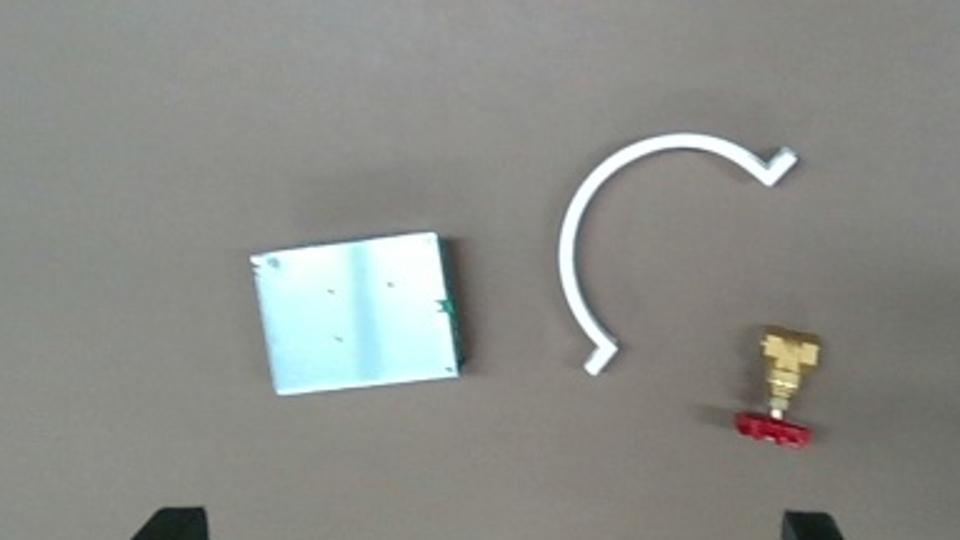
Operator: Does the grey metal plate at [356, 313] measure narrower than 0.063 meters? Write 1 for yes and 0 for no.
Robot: 0
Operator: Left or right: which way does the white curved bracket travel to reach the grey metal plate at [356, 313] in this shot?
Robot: left
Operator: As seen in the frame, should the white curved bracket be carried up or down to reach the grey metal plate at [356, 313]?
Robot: down
